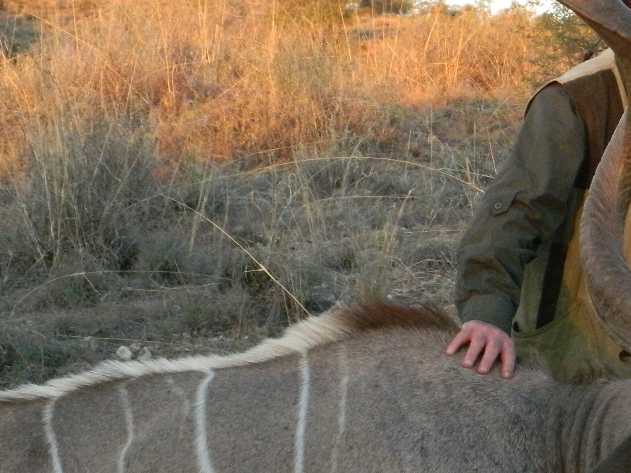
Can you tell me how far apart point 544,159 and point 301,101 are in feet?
20.4

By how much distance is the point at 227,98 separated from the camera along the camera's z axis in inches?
413

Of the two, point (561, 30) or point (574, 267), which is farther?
point (561, 30)

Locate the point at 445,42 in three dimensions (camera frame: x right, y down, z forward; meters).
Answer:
(1.24, -1.85, 13.32)

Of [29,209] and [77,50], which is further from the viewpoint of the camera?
[77,50]

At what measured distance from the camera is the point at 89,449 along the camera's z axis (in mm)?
3730

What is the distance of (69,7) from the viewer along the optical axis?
16.7 metres

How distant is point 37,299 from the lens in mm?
7158

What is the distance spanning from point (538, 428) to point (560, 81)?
118 centimetres

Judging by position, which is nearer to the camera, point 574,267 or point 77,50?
point 574,267

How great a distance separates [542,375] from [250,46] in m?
8.45

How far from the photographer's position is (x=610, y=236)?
3.19 m

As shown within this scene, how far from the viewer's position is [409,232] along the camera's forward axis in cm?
791

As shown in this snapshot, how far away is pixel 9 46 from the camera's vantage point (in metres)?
14.0

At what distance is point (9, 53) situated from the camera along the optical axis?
13.6 meters

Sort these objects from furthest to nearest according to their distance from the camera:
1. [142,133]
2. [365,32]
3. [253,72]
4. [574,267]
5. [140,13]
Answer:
[365,32] → [140,13] → [253,72] → [142,133] → [574,267]

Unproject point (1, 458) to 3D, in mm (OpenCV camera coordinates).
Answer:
(-806, 578, 3725)

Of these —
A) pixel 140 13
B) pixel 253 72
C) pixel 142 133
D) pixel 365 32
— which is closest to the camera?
pixel 142 133

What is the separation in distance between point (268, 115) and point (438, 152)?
132 cm

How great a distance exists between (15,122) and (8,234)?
2262mm

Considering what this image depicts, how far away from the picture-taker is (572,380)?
4028 mm

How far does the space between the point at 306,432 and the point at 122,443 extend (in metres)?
0.49

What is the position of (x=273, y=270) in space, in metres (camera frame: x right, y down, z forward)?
(-0.20, 0.17, 7.03)
